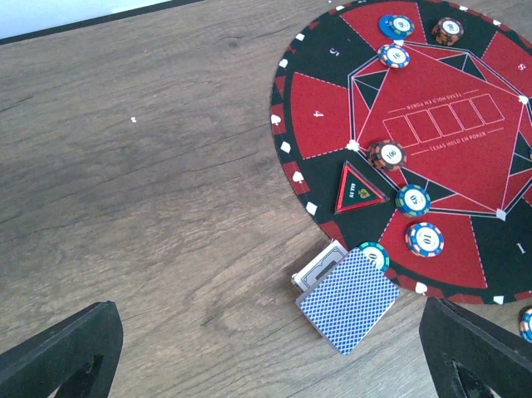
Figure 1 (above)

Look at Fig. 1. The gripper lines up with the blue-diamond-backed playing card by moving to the right.
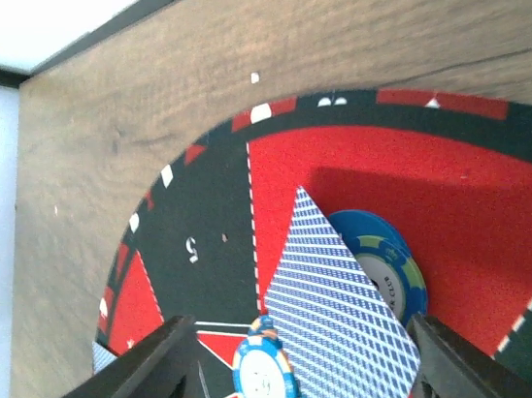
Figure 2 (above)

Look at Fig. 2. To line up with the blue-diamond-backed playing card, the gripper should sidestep right.
